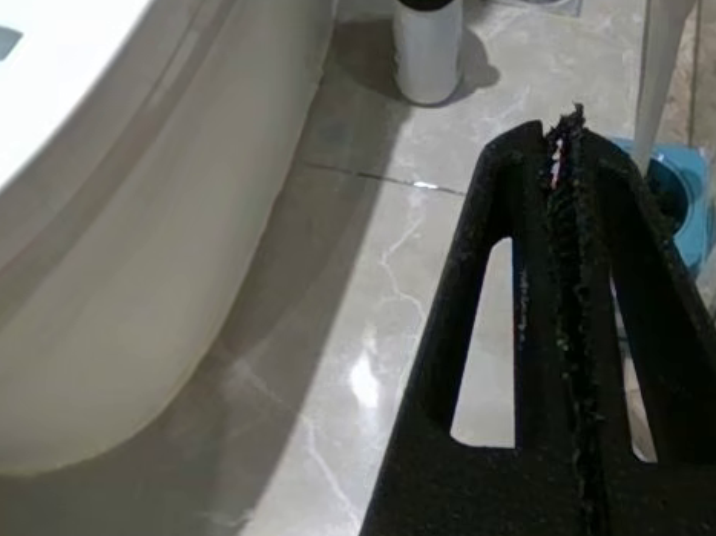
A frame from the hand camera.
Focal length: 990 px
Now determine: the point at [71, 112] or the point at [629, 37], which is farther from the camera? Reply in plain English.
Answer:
The point at [629, 37] is further away.
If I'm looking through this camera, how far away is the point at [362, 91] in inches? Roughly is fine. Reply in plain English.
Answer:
Close to 36 in.
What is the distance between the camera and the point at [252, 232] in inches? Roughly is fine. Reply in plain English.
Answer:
Somewhere near 32 in.
